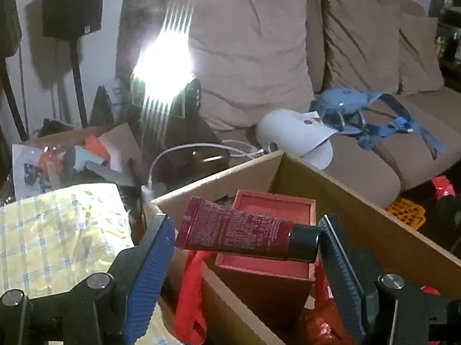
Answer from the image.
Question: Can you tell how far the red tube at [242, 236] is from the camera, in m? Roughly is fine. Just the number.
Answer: 0.11

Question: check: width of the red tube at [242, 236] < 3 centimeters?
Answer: Yes.

